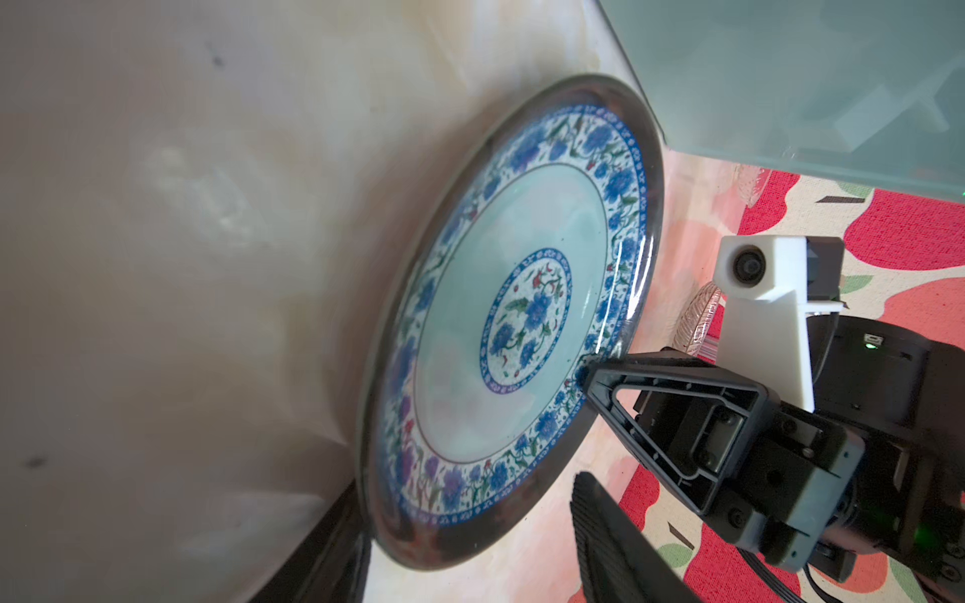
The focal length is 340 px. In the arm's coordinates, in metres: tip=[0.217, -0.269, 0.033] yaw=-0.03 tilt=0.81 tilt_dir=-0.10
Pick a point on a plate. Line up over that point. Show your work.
Plate: at (520, 298)
Spot straight below the gripper: (432, 451)
Offset right in the image ≈ 0.042 m
Offset up in the image ≈ 0.034 m
Image right, in the arm's axes = (cos(yaw), sin(yaw)) = (cos(-0.03), sin(-0.03)) = (1.000, -0.030)
Image up, in the arm's axes = (-sin(yaw), cos(yaw)) = (0.030, 1.000)
Move = offset right · image right + offset up · image up = 0.042 · (1.000, -0.030) + 0.034 · (0.030, 1.000) = (0.043, 0.033) m
Target = tip + move = (0.217, -0.269) + (0.043, 0.033) = (0.260, -0.236) m
Distance to move = √(0.043² + 0.033²) = 0.054 m
Already lined up (within 0.02 m)? 0.054 ≥ 0.02, so no
